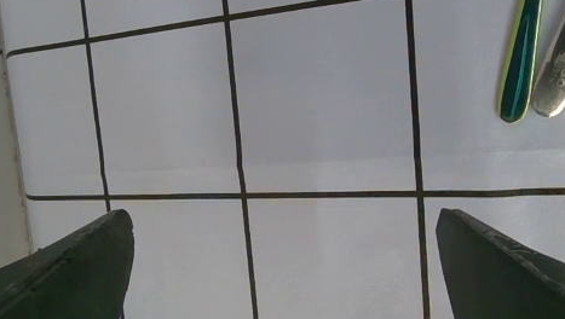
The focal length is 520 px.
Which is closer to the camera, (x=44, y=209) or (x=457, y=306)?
(x=457, y=306)

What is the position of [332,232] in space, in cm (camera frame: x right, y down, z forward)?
(2.2, 3.3, 23.4)

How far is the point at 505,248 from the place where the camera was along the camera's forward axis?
0.350 feet

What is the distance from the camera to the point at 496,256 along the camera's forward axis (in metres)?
0.107

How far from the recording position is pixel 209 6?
0.241 m

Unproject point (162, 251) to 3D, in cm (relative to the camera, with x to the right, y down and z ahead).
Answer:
(-6.2, 4.8, 27.1)

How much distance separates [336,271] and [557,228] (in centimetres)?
9.3

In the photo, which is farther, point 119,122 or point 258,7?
point 119,122

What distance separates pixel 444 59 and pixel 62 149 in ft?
0.679

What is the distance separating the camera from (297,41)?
8.96 inches

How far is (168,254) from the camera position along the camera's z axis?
27.0 cm

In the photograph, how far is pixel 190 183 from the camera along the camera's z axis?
10.19 inches

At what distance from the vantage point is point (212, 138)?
25.1 centimetres

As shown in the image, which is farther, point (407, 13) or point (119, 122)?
point (119, 122)

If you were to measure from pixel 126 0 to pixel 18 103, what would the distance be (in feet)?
0.315

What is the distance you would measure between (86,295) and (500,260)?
88mm

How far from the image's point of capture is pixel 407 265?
0.222 metres

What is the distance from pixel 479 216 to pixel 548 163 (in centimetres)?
3.3

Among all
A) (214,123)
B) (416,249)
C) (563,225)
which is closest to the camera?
(563,225)

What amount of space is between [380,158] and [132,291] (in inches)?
6.14

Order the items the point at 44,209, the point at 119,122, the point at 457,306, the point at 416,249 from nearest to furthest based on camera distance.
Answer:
1. the point at 457,306
2. the point at 416,249
3. the point at 119,122
4. the point at 44,209

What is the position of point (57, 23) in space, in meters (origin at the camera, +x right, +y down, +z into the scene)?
(-0.120, -0.073, 0.278)

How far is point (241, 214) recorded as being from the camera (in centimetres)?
25.0
